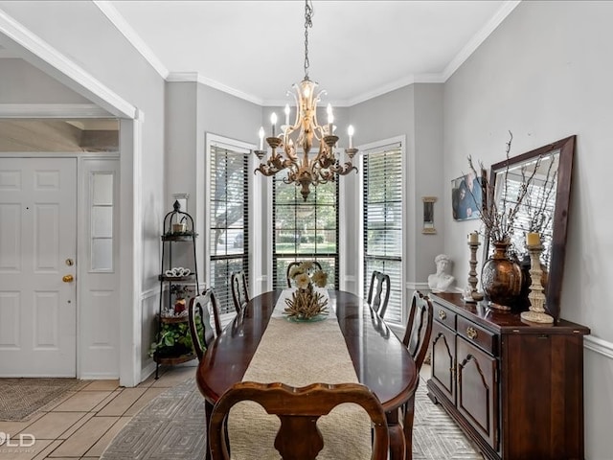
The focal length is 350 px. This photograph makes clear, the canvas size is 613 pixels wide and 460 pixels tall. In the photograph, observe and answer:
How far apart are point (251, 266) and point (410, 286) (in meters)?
1.96

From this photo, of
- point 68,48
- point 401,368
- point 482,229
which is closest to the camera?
point 401,368

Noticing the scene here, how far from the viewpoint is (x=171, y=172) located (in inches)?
151

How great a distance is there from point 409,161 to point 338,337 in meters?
2.64

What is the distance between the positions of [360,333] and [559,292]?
3.81 feet

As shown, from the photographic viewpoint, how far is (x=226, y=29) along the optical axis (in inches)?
118

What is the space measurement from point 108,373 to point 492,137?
4120 millimetres

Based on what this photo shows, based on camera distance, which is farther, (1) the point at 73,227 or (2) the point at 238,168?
(2) the point at 238,168

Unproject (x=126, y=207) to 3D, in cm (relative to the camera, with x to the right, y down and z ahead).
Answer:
(-166, -21, 318)

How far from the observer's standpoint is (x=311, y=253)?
4578 mm

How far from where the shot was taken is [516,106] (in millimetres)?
2561

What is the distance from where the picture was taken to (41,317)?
3346 millimetres

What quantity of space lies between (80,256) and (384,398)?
3257mm

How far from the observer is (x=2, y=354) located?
3330 millimetres

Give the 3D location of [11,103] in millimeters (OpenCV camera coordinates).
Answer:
(-2748, -1180, 3209)

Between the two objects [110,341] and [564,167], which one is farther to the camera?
[110,341]

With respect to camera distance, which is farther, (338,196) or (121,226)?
(338,196)

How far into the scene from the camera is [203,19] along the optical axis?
9.38 feet

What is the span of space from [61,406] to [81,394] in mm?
218

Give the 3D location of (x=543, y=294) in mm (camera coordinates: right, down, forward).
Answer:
(1341, 366, 1951)

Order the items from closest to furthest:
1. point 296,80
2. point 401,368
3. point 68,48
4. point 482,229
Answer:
1. point 401,368
2. point 68,48
3. point 482,229
4. point 296,80

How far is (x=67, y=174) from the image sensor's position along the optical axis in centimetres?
336

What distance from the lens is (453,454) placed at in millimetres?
2174
